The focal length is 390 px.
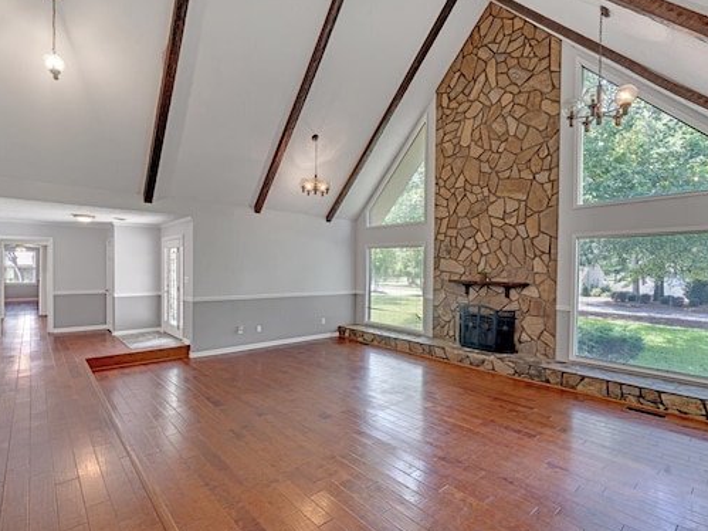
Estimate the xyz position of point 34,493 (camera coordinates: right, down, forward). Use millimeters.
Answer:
(-2086, 1501, 2712)

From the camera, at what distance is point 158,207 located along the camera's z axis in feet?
22.2

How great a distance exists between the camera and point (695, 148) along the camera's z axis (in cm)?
432

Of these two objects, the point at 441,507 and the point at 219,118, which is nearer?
the point at 441,507

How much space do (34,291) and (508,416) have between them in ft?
53.4

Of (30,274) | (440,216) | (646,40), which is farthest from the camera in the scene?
(30,274)

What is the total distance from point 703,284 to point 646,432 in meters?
1.94

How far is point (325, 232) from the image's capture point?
8730 mm

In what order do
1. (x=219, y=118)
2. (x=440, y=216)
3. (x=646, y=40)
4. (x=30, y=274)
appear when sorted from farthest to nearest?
1. (x=30, y=274)
2. (x=440, y=216)
3. (x=219, y=118)
4. (x=646, y=40)

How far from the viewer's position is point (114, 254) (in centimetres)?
842

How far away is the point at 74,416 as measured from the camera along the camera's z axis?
4018 millimetres

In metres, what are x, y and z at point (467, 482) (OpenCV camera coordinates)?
(0.87, 1.64, 2.89)

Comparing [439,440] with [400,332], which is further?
[400,332]

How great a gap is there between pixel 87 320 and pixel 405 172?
764 cm

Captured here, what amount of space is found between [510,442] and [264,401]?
2818 millimetres

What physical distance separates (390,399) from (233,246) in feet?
14.2

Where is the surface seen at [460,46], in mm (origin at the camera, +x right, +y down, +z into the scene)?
(1879, -3824, 6790)

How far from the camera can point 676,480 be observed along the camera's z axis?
9.26 feet

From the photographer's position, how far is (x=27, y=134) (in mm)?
5178

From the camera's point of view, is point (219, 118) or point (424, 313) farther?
point (424, 313)

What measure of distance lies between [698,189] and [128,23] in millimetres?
6649

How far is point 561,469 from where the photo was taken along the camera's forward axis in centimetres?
302

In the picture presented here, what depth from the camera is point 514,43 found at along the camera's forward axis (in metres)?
6.04
